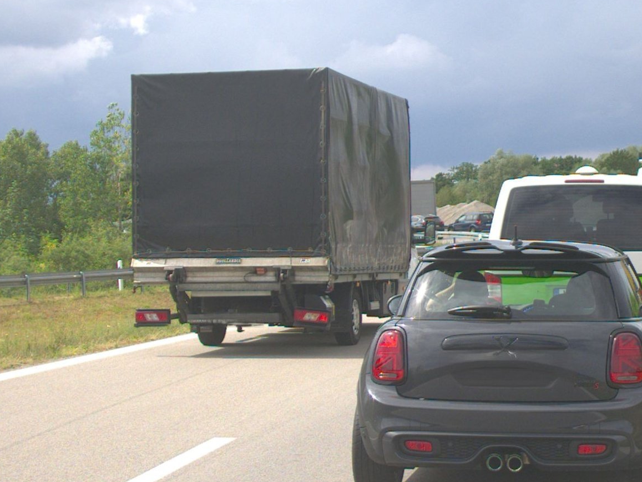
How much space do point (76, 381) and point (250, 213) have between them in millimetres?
3442

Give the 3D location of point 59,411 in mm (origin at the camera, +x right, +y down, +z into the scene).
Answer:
(-2151, 1390, 15718)

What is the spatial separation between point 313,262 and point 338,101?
1.79m

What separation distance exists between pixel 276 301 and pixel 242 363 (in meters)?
1.83

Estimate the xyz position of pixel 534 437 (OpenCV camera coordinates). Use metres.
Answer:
(1.10, 1.01, 9.78)

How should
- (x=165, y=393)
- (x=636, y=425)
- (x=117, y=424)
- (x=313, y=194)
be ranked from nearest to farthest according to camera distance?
1. (x=636, y=425)
2. (x=117, y=424)
3. (x=165, y=393)
4. (x=313, y=194)

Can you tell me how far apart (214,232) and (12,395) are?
4.51m

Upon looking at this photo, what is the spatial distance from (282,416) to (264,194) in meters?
6.33

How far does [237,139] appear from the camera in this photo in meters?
21.2

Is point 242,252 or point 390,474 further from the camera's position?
point 242,252

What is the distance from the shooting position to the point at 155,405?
16110 millimetres

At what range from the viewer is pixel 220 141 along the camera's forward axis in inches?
837

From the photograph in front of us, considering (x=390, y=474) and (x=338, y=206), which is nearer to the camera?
(x=390, y=474)

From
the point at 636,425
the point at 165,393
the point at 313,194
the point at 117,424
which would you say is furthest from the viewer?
the point at 313,194

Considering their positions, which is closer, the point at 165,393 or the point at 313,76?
the point at 165,393

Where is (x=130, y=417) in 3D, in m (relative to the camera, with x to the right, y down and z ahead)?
(-1.52, 1.39, 15.15)

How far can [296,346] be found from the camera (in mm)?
23485

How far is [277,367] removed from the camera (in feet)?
65.8

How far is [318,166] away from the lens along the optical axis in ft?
68.8

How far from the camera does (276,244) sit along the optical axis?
2103cm

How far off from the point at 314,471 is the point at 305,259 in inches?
374

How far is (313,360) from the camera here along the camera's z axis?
20.8 metres

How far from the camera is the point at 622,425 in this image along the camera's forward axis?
9683 mm
